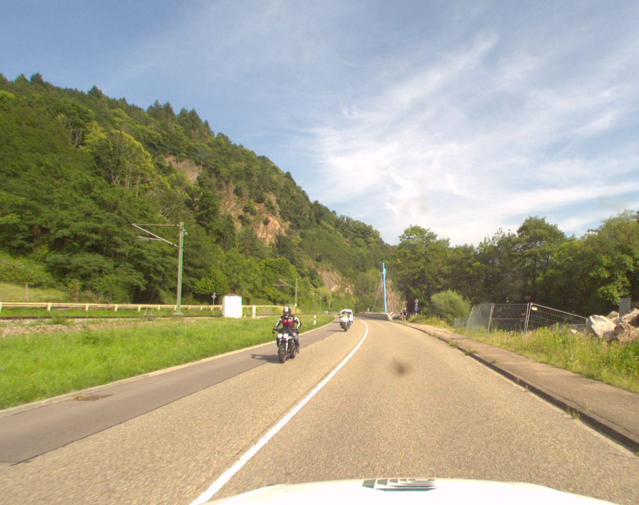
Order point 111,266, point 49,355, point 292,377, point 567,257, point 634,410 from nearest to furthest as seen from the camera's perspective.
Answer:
1. point 634,410
2. point 292,377
3. point 49,355
4. point 567,257
5. point 111,266

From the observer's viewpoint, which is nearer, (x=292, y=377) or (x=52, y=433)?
(x=52, y=433)

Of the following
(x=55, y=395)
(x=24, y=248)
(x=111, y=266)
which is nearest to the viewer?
(x=55, y=395)

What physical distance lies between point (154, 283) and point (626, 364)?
5630cm

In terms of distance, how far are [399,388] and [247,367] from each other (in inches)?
222

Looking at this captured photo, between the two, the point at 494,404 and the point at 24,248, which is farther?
the point at 24,248

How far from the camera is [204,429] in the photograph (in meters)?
6.04

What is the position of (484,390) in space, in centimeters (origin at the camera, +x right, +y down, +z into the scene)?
(314, 256, 778)

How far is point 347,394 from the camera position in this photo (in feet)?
26.0

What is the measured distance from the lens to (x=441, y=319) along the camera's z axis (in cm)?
4909

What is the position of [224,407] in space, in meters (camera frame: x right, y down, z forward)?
(-1.50, 2.52, 7.38)

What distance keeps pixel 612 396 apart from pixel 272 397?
5849 millimetres

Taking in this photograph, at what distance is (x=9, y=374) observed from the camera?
10083mm

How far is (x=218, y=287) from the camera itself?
72.6 meters

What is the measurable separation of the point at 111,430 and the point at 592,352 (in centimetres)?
1135

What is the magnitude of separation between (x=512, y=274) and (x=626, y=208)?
26121 mm

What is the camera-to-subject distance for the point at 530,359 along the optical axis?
11695 millimetres

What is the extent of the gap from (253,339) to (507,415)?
16.2m

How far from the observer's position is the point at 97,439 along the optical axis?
5.81 meters

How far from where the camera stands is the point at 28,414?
25.0 ft

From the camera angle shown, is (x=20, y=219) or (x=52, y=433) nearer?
(x=52, y=433)

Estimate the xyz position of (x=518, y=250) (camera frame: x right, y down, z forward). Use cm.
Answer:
(2533, -37, 5326)

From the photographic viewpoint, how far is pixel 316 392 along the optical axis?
8400 mm
